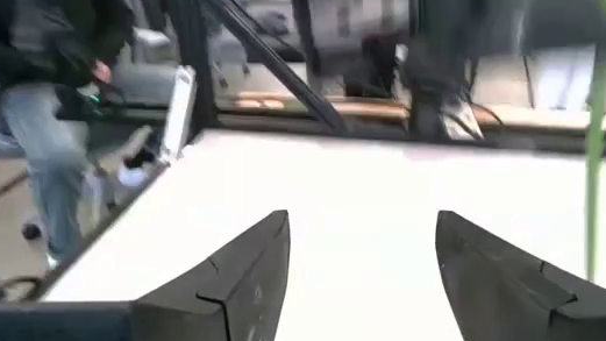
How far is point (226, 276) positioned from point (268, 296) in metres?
0.018

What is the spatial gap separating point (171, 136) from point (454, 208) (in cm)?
41.1

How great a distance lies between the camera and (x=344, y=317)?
0.320 meters

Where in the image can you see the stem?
(597, 128)

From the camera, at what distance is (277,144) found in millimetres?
593

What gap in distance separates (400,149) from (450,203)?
5.62 inches

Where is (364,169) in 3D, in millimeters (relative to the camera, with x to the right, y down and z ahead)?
(87, -2, 522)

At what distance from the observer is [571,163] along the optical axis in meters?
0.514

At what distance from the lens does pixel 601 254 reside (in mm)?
365

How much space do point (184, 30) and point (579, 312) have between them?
0.593m

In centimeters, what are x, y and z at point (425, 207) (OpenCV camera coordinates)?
(14.7, 4.4, 44.1)

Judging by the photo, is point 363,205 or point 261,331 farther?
point 363,205

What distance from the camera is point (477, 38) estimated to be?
0.153m

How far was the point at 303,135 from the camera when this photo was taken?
61.8cm

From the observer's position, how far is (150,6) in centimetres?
250.0

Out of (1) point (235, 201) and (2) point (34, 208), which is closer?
(1) point (235, 201)

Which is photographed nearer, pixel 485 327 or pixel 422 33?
pixel 485 327

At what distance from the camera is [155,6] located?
253.5 centimetres
